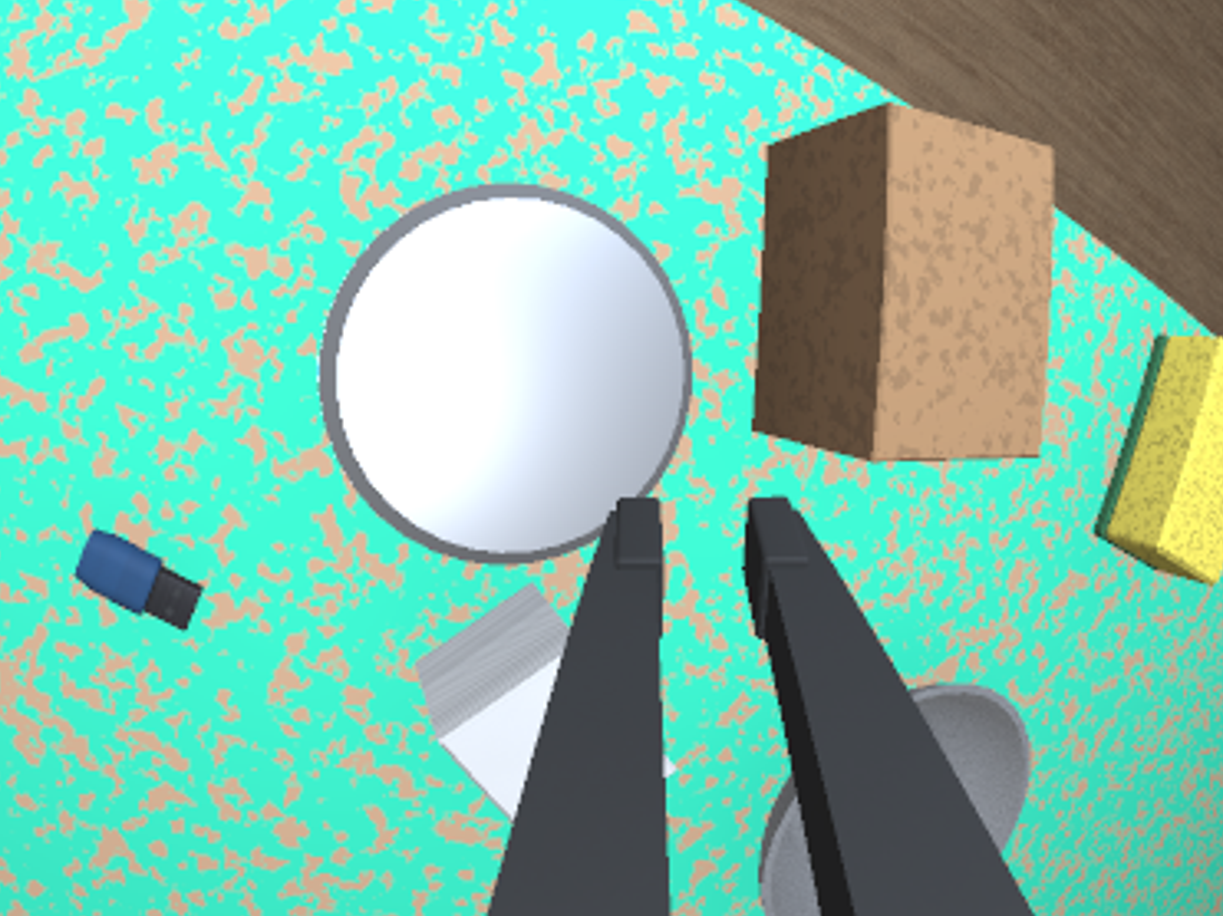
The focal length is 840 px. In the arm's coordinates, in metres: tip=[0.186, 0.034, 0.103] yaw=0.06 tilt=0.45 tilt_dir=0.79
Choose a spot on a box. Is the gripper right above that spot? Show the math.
Box: pixel (904, 288)
Where the gripper would land: (574, 461)
Offset right in the picture ≈ 0.069 m
Offset up in the picture ≈ 0.039 m
Picture right, in the arm's axes = (cos(yaw), sin(yaw)) = (cos(0.06), sin(0.06)) = (0.998, 0.060)
Picture up, in the arm's axes = (-sin(yaw), cos(yaw)) = (-0.060, 0.998)
Move = offset right · picture right + offset up · picture up = 0.069 · (0.998, 0.060) + 0.039 · (-0.060, 0.998) = (0.067, 0.043) m
Target = tip + move = (0.186, 0.034) + (0.067, 0.043) = (0.253, 0.077) m
Length of the move = √(0.067² + 0.043²) = 0.080 m
Lined up (within 0.02 m)? 0.080 ≥ 0.02, so no
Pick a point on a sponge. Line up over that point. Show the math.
Sponge: pixel (1188, 459)
Where the gripper would land: (574, 461)
Offset right in the picture ≈ 0.235 m
Offset up in the picture ≈ -0.016 m
Picture right, in the arm's axes = (cos(yaw), sin(yaw)) = (cos(0.06), sin(0.06)) = (0.998, 0.060)
Picture up, in the arm's axes = (-sin(yaw), cos(yaw)) = (-0.060, 0.998)
Move = offset right · picture right + offset up · picture up = 0.235 · (0.998, 0.060) + (-0.016) · (-0.060, 0.998) = (0.235, -0.002) m
Target = tip + move = (0.186, 0.034) + (0.235, -0.002) = (0.421, 0.032) m
Length of the move = √(0.235² + (-0.002)²) = 0.235 m
Already lined up (within 0.02 m)? 0.235 ≥ 0.02, so no
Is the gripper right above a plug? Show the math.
Plug: pixel (136, 581)
Where the gripper would land: (574, 461)
Offset right in the picture ≈ -0.104 m
Offset up in the picture ≈ -0.031 m
Picture right, in the arm's axes = (cos(yaw), sin(yaw)) = (cos(0.06), sin(0.06)) = (0.998, 0.060)
Picture up, in the arm's axes = (-sin(yaw), cos(yaw)) = (-0.060, 0.998)
Move = offset right · picture right + offset up · picture up = -0.104 · (0.998, 0.060) + (-0.031) · (-0.060, 0.998) = (-0.102, -0.037) m
Target = tip + move = (0.186, 0.034) + (-0.102, -0.037) = (0.084, -0.003) m
Length of the move = √((-0.102)² + (-0.037)²) = 0.109 m
Lined up (within 0.02 m)? 0.109 ≥ 0.02, so no
